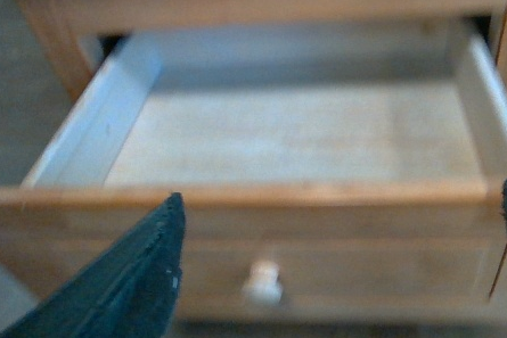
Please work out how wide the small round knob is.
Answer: It measures about 2.3 cm.
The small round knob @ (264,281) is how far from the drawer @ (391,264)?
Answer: That's roughly 7.9 cm.
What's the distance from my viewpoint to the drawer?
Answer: Somewhere near 27.5 cm.
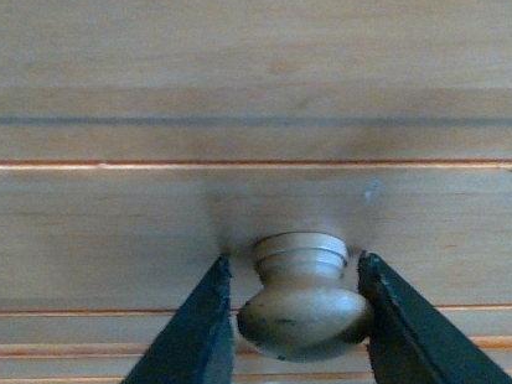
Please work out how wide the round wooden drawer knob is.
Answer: It measures about 1.9 cm.
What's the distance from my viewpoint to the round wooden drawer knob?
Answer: Somewhere near 8.1 cm.
